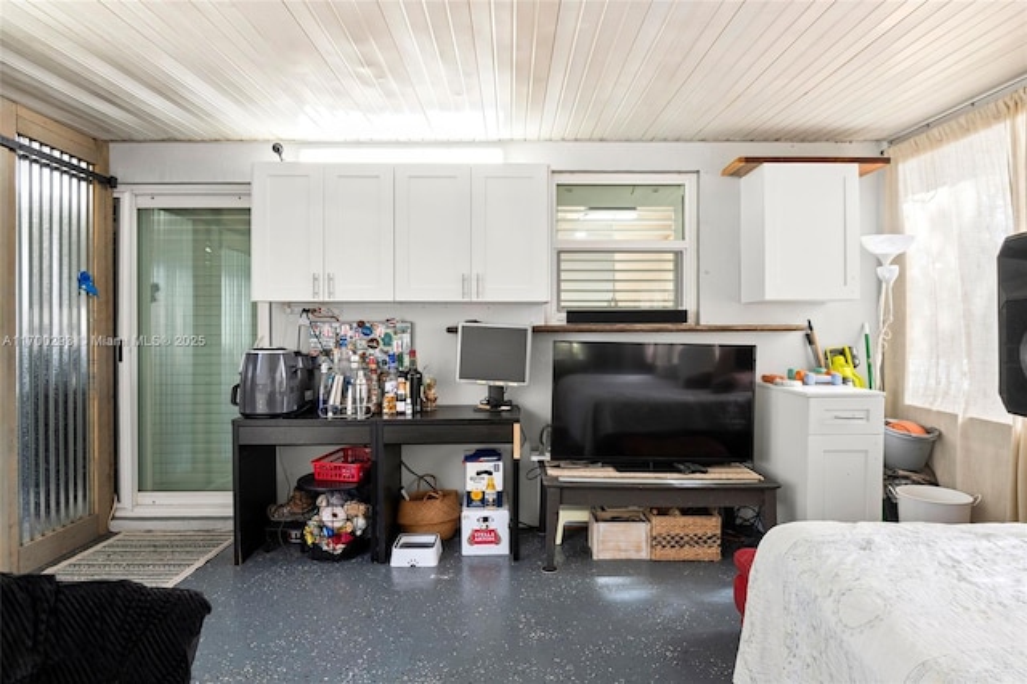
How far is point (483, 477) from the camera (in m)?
3.000
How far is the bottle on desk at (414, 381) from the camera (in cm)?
309.2
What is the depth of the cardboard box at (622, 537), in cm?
290.8
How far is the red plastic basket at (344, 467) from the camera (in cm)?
299.4
